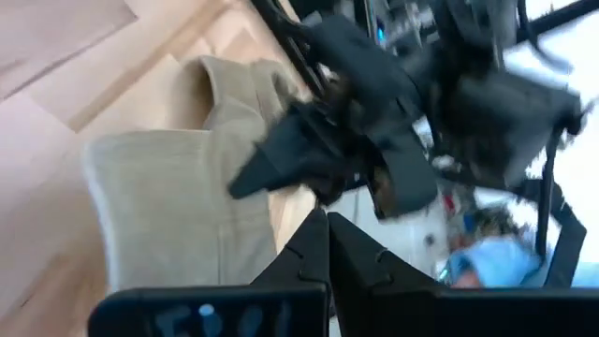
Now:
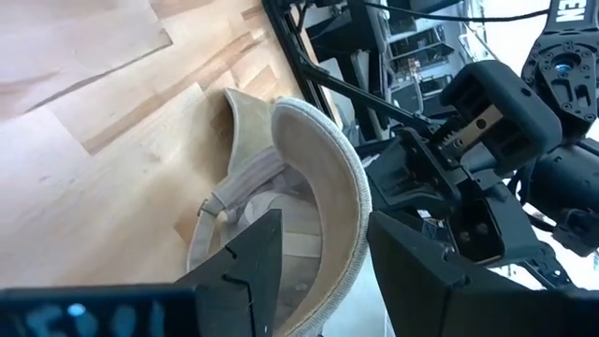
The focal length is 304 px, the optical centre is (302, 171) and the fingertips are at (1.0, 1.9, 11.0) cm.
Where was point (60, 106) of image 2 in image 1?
[35, 90]
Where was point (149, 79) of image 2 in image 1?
[119, 55]
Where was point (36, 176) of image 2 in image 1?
[28, 156]
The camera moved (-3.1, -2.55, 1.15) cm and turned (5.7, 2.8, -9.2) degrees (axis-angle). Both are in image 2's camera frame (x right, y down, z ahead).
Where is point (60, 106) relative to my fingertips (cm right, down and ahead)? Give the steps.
Same point in image 1: (35, 90)
Lens distortion: small
Corrected for the turn = (35, 90) rotated by (-5.7, -2.8, 9.2) degrees = (30, 76)
Disparity in x = 30 − 60 = -30 px
Pixels from centre = 30 − 302 = -272 px
Depth = (focal length × move right − pixels from centre × move ahead) / disparity = (304 × (-3.1) − (-272) × 1.15) / (-30) = (-942.4 − (-312.8)) / (-30) = -629.6 / (-30) = 21.0 cm
Right of the camera ≈ -16.9 cm
Down from the camera ≈ -4.5 cm
From the fingertips = (right, down, depth) − fingertips = (-16.9, -4.5, 21.0) − (1.0, 1.9, 11.0) = (-17.9, -6.4, 10.0) cm
Is that point where the fingertips would close? no
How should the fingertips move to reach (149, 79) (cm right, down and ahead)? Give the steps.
Same point in image 1: (119, 55)
Lens distortion: small
Corrected for the turn = (119, 55) rotated by (-5.7, -2.8, 9.2) degrees = (124, 57)
Disparity in x = 124 − 149 = -25 px
Pixels from centre = 124 − 302 = -178 px
Depth = (focal length × move right − pixels from centre × move ahead) / disparity = (304 × (-3.1) − (-178) × 1.15) / (-25) = (-942.4 − (-204.7)) / (-25) = -737.7 / (-25) = 29.5 cm
Right of the camera ≈ -15.0 cm
Down from the camera ≈ -9.0 cm
From the fingertips = (right, down, depth) − fingertips = (-15.0, -9.0, 29.5) − (1.0, 1.9, 11.0) = (-16.0, -10.9, 18.5) cm
Is that point where the fingertips would close? no
